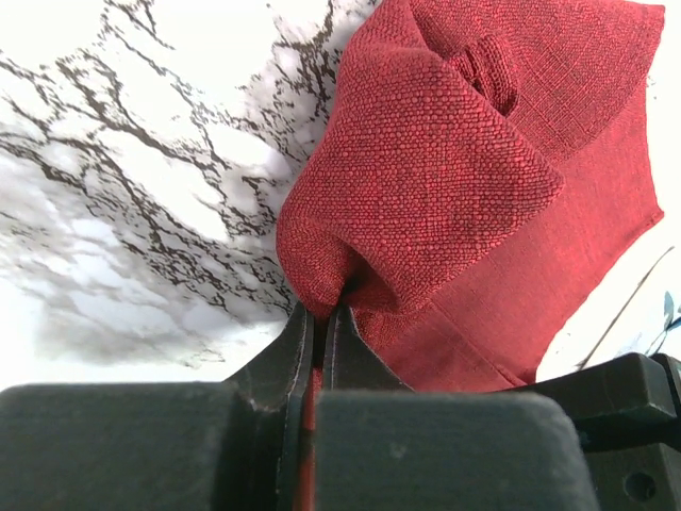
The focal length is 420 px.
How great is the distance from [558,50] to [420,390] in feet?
0.549

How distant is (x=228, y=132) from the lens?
0.109 meters

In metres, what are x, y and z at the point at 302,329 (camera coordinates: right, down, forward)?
(-0.011, 0.019, 0.114)

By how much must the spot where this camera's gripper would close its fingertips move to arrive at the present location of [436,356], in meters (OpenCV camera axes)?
(0.055, 0.031, 0.069)

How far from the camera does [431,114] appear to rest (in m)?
0.097

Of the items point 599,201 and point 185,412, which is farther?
point 599,201

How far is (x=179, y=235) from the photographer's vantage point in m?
0.114

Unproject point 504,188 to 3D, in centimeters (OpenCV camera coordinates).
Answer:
(3.9, -1.7, 10.1)

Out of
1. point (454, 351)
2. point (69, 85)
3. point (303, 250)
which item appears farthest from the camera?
point (454, 351)

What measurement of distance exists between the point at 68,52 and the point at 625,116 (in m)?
0.236

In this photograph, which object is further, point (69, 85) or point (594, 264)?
point (594, 264)

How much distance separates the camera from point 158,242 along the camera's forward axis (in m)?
0.112

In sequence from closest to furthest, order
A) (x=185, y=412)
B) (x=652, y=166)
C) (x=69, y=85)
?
1. (x=185, y=412)
2. (x=69, y=85)
3. (x=652, y=166)

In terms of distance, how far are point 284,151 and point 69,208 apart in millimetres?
56

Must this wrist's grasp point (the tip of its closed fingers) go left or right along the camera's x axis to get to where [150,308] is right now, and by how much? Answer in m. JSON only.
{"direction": "left", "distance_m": 0.049}

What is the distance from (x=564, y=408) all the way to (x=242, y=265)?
11.9cm

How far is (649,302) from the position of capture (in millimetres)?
420

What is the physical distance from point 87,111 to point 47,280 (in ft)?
0.139

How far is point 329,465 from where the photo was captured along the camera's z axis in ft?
0.100

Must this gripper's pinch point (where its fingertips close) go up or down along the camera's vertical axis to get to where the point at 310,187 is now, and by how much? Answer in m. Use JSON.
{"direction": "up", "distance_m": 0.038}

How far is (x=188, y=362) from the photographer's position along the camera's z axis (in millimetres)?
136

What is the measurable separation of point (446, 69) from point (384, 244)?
0.143 ft

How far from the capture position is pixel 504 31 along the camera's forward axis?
133 millimetres

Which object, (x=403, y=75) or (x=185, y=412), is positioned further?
(x=403, y=75)

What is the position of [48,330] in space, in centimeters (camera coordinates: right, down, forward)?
(-7.6, 1.8, 10.6)

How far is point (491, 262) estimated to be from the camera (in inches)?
8.17

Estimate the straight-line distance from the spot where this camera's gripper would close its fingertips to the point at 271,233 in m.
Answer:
0.036
